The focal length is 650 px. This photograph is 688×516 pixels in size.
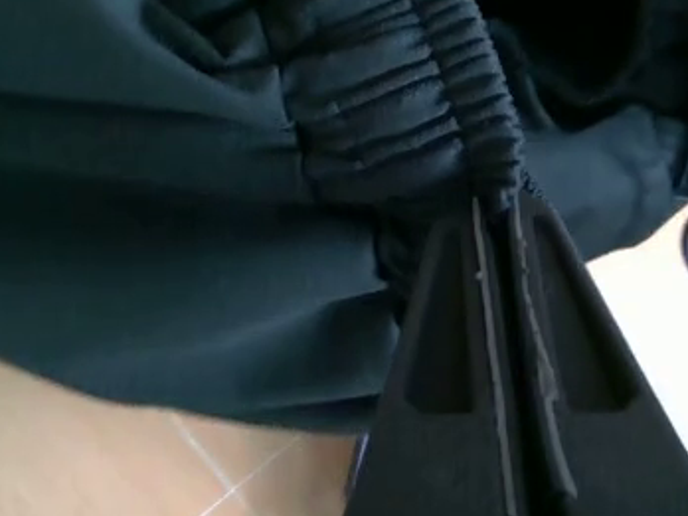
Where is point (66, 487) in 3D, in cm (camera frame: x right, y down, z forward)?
(-50.7, 42.8, 129.3)

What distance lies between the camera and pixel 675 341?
130.8 cm

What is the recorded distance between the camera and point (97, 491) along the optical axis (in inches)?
50.77

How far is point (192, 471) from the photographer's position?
129.2 centimetres

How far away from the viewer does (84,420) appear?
4.310 ft

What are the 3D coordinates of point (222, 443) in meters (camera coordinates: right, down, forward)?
(-0.227, 0.360, 1.300)

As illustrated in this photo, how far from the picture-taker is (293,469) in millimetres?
1288

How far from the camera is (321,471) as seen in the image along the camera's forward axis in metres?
1.287

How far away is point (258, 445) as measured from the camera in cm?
129.6

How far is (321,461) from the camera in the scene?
1291 millimetres

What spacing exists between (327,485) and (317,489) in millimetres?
20

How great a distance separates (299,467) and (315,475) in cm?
3.5

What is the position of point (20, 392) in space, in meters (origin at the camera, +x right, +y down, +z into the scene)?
(-0.598, 0.253, 1.319)

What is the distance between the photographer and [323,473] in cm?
128.7
